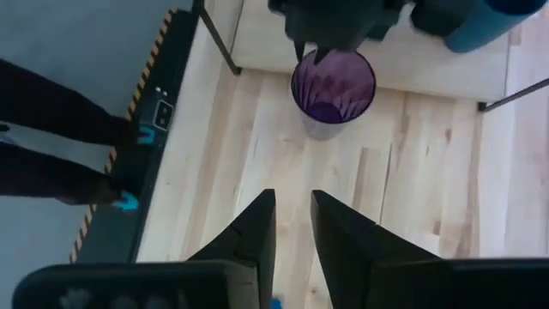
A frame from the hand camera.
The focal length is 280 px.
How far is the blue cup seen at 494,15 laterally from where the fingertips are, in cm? right by 24.2 cm
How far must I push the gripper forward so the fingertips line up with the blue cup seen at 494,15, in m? 0.255 m
